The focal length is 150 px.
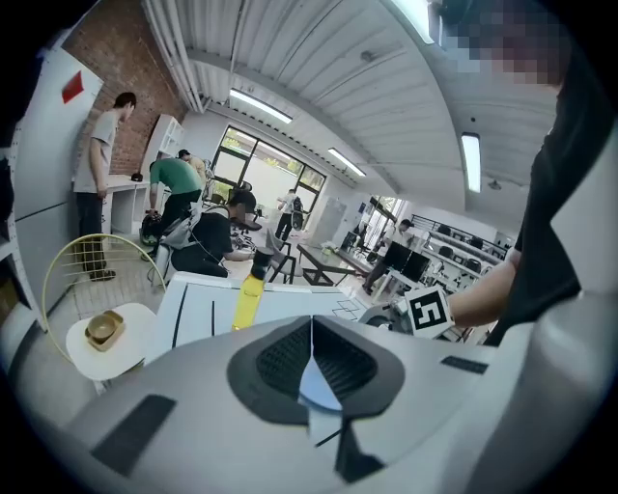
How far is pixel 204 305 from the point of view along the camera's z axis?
12.00 inches

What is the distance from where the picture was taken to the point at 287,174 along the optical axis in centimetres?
421.4

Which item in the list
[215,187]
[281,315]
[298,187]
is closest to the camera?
[281,315]

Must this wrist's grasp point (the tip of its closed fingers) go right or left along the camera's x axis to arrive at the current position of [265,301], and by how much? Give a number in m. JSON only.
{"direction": "left", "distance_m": 0.151}

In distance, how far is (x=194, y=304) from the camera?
11.47 inches

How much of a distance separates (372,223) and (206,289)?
4.685 m

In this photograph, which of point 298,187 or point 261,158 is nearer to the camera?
point 261,158

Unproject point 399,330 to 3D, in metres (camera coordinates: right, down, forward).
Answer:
(0.162, 0.155, 0.220)

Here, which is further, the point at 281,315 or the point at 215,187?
the point at 215,187

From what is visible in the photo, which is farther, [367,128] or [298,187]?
[298,187]

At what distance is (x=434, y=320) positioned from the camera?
0.548 feet

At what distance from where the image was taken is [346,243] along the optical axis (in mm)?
4914

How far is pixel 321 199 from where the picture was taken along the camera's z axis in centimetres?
466.0

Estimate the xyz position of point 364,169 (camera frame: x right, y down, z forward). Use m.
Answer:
(1.409, -2.006, 3.427)

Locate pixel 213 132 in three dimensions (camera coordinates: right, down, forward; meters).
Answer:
(-2.405, -2.825, 2.679)

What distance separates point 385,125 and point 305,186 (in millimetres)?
3097

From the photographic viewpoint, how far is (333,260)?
185.5cm

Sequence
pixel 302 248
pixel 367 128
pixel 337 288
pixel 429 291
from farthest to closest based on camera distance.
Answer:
pixel 367 128 → pixel 302 248 → pixel 337 288 → pixel 429 291

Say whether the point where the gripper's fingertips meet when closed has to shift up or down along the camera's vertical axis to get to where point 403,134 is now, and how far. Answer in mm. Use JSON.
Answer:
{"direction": "up", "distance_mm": 1860}

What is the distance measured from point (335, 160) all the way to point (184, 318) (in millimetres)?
4742

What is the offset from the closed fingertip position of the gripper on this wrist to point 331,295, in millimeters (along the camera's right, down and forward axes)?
(89, 176, 535)

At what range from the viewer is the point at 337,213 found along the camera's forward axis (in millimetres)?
4726

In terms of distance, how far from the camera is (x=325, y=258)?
1.780 m

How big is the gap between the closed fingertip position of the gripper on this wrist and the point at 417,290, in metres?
0.202

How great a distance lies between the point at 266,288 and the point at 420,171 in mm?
3578

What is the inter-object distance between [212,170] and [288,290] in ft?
13.976

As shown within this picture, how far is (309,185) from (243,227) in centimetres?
292.9
